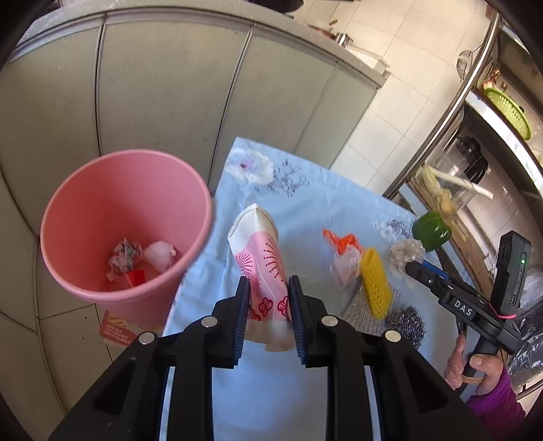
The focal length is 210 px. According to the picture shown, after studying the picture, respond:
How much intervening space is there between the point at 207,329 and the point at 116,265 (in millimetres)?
343

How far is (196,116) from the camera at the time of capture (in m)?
0.538

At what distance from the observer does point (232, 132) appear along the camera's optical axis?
2.172ft

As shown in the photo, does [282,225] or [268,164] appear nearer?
[282,225]

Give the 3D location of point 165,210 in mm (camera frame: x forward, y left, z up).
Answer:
(322, 177, 33)

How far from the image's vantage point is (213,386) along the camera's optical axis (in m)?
0.130

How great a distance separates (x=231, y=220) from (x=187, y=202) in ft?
0.270

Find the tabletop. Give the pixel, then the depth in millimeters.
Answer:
[339,200], 357 millimeters

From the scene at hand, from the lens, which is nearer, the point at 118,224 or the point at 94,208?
the point at 94,208

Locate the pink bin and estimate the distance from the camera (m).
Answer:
[122,231], 0.319 m

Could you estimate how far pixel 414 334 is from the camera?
7.74 inches

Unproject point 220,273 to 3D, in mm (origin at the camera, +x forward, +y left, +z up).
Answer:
(197, 48, -42)

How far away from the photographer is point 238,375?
14.5cm

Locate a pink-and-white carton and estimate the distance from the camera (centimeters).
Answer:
(263, 268), 11.7 centimeters

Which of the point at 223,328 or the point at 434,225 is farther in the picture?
the point at 434,225

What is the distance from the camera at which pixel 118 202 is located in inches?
11.01

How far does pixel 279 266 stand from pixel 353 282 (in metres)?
0.172

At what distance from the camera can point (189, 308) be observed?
0.162 metres

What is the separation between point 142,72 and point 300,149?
756 millimetres

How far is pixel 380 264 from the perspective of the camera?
0.725 ft
